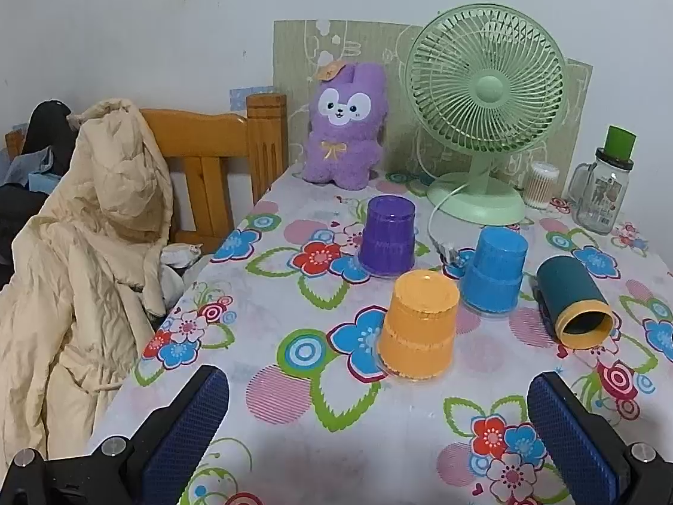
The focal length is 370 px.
Q: If I'm facing the camera, should I look to my left or right of the orange cup at pixel (416,342) to find the beige coat at pixel (67,328)?
A: right
Q: To line the beige coat at pixel (67,328) up vertically with the orange cup at pixel (416,342) in the picture, must the beige coat at pixel (67,328) slide to the right?
A: yes
Q: Would taping a card over the right half of the image leave the green fan at pixel (485,72) mostly uncovered?
A: no
Q: Suppose a sheet of paper hides the photo's left half. Would most of the green fan at pixel (485,72) be hidden?
A: no
